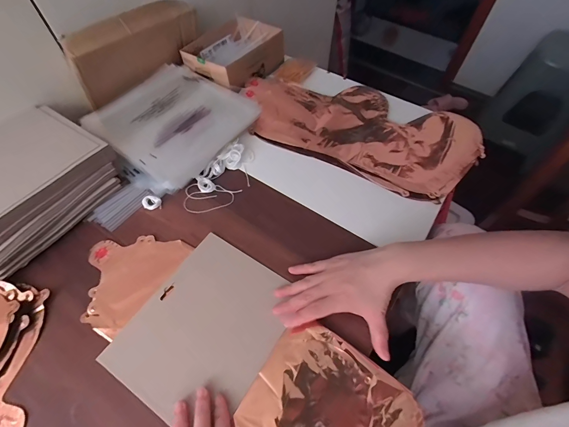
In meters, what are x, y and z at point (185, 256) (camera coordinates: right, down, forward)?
(-0.140, 0.061, 0.407)

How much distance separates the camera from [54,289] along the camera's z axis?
381mm

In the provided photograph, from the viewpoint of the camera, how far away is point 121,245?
16.40 inches

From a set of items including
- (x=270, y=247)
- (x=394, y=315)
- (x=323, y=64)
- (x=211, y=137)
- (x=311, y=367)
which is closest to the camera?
(x=311, y=367)

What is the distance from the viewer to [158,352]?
1.113ft

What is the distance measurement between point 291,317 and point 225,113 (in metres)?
0.372

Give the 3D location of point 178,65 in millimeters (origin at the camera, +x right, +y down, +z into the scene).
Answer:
(-216, -301, 589)

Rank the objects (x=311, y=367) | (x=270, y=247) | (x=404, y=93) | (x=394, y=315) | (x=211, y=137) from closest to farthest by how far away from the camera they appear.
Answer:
(x=311, y=367), (x=270, y=247), (x=211, y=137), (x=394, y=315), (x=404, y=93)

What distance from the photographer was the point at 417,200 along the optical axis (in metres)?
0.466

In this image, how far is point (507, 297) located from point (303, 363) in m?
0.284

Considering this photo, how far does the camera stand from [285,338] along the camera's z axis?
0.345 metres

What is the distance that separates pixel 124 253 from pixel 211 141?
0.745ft

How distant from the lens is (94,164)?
0.434 m

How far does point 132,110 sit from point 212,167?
178mm

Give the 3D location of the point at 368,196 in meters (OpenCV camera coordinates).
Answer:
(0.146, -0.029, 0.501)

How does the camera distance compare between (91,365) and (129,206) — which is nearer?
(91,365)

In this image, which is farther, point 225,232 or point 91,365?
point 225,232

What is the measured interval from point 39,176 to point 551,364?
1.007 metres

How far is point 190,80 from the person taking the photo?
554mm

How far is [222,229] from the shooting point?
43.1 cm

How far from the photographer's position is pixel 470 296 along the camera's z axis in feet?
1.298

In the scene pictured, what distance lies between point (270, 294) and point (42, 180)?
355 millimetres

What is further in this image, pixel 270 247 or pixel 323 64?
pixel 323 64
